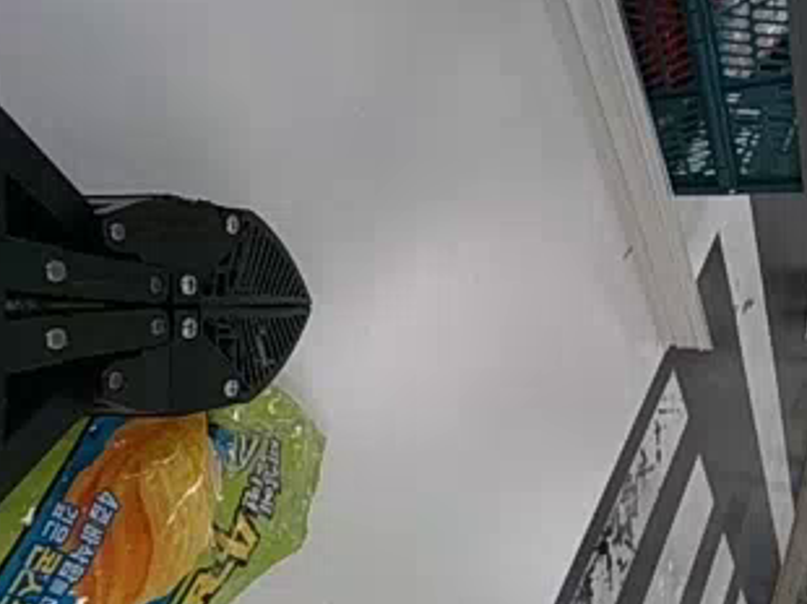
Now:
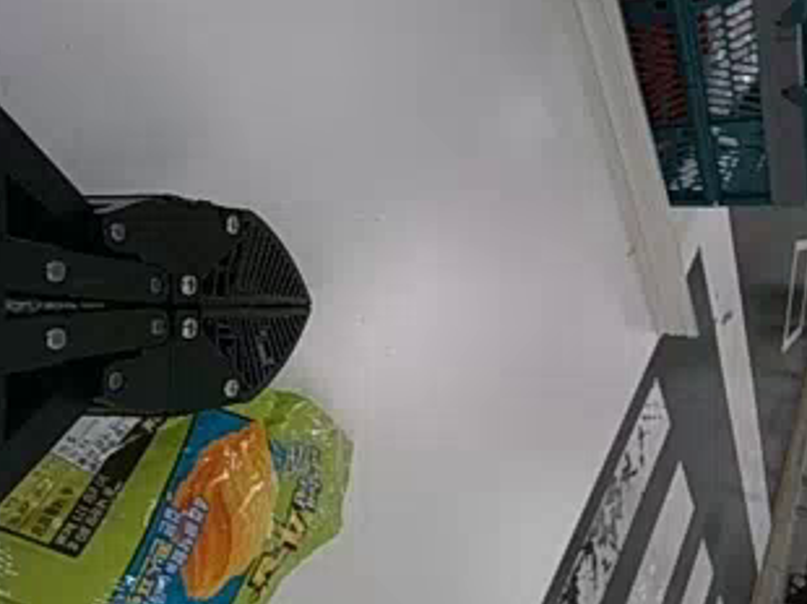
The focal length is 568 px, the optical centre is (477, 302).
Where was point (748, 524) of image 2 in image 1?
[770, 514]
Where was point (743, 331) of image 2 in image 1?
[765, 319]
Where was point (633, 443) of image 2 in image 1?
[650, 439]
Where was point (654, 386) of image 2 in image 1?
[671, 379]
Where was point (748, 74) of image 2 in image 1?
[774, 22]
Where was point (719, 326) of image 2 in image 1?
[740, 315]
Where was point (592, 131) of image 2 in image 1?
[573, 103]
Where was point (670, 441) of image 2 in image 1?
[688, 436]
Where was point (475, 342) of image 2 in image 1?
[406, 384]
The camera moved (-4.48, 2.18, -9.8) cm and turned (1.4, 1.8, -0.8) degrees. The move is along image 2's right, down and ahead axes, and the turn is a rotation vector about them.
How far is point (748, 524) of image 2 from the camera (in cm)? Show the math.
Same point in image 1: (770, 514)
Lens distortion: small
With the camera's turn undone = (770, 514) rotated by (-1.4, -1.8, 0.8) degrees = (747, 530)
Parallax in y = 530 − 524 = 6 px, too small to triangulate
Depth ≈ 489.9 cm
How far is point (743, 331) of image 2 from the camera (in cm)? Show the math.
Same point in image 1: (765, 319)
Lens distortion: small
With the camera's turn undone = (765, 319) rotated by (-1.4, -1.8, 0.8) degrees = (743, 336)
Parallax in y = 336 − 331 = 5 px, too small to triangulate
Depth ≈ 409.0 cm
